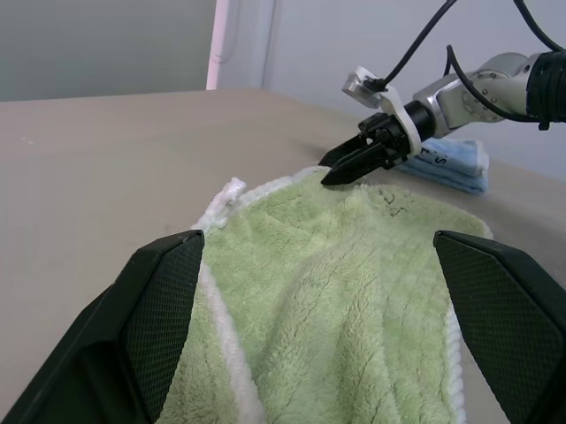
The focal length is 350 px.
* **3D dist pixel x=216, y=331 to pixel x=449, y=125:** 0.32 meters
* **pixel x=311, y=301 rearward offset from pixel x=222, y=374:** 0.05 meters
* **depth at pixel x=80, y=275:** 0.19 meters
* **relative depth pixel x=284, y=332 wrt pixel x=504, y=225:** -0.21 meters
